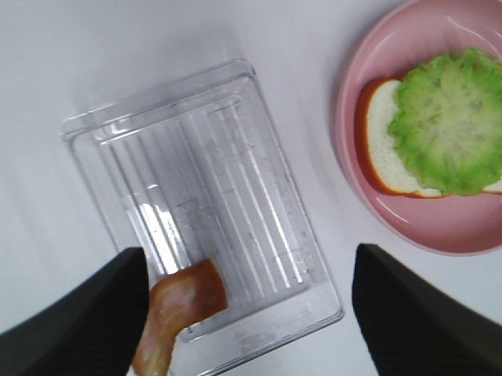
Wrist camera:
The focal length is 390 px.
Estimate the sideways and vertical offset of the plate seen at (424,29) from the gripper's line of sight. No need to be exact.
147 millimetres right, 67 millimetres up
